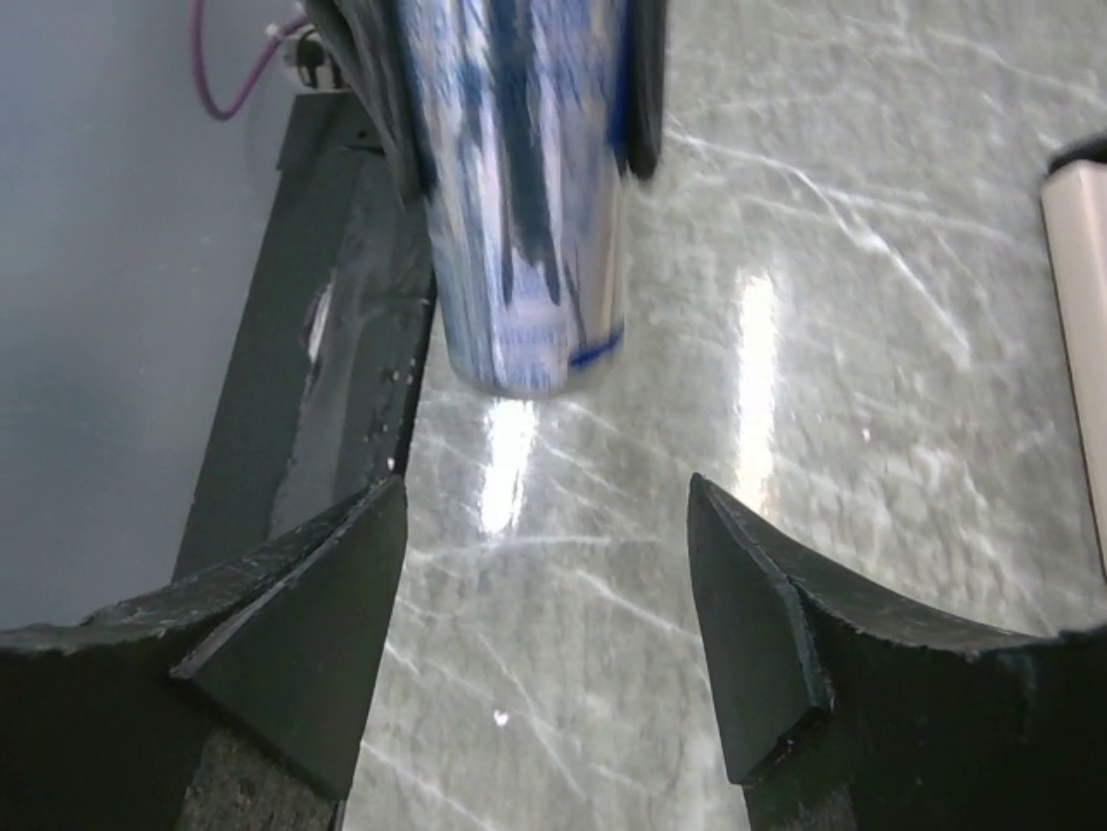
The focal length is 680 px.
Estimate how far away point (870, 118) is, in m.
0.436
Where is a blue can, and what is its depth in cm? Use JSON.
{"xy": [516, 82], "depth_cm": 13.7}
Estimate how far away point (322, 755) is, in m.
0.101
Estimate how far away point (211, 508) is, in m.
0.391
